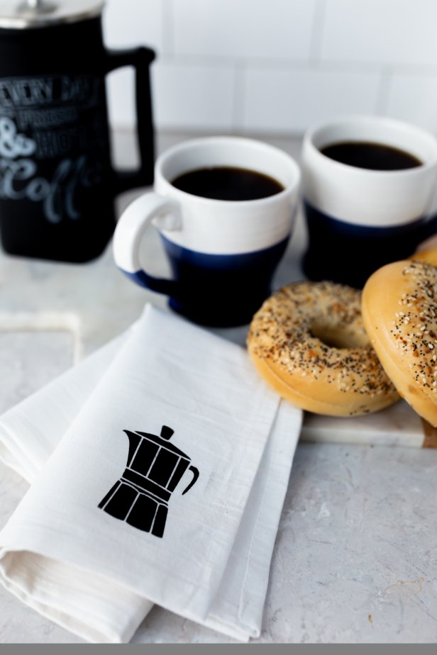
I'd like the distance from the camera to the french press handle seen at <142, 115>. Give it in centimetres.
The camera is 67.4 cm from the french press handle seen at <142, 115>.
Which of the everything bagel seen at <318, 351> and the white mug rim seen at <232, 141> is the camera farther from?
I think the white mug rim.
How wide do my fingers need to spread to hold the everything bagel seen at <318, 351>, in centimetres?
I'd put it at 9.2 cm.
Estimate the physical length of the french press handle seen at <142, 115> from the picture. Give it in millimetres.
Maybe 98 mm.
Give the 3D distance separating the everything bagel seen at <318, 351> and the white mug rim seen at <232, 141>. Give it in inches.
approx 6.7 in
